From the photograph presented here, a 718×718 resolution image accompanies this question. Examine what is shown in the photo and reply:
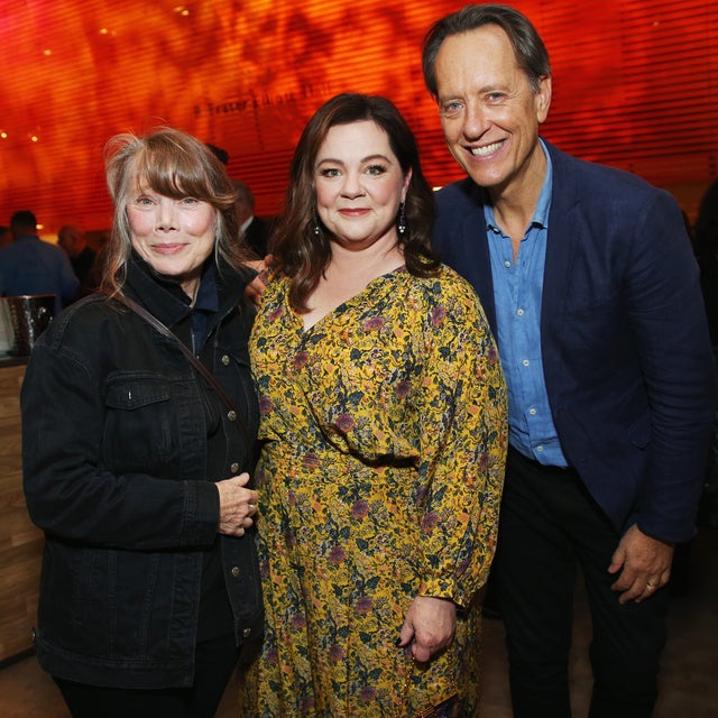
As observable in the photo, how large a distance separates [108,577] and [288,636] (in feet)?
1.73

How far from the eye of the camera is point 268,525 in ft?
6.05

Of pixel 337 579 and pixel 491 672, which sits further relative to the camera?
pixel 491 672

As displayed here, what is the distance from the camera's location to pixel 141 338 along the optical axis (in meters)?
1.56

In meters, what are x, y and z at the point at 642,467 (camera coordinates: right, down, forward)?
(0.68, 0.26, 1.83)

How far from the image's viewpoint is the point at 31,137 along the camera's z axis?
859 centimetres

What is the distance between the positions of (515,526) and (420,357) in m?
0.67

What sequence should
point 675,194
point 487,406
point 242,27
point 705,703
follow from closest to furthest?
point 487,406, point 705,703, point 675,194, point 242,27

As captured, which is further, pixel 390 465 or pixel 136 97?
pixel 136 97

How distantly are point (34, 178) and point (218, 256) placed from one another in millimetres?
7909

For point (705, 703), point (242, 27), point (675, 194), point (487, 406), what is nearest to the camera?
point (487, 406)

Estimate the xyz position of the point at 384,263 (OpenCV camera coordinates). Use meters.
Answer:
(0.06, -0.23, 1.84)

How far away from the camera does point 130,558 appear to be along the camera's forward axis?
155 cm

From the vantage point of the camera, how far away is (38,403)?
1438 millimetres

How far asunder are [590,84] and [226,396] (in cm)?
438

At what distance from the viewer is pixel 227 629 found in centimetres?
167

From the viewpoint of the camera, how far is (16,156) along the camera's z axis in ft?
28.8

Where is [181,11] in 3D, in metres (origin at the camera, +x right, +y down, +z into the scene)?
(-1.64, -3.21, 7.08)

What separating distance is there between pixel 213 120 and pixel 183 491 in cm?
627

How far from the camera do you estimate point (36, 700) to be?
9.78ft

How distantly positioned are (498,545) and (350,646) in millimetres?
544

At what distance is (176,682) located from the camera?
156 centimetres

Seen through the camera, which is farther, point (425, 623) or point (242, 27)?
point (242, 27)
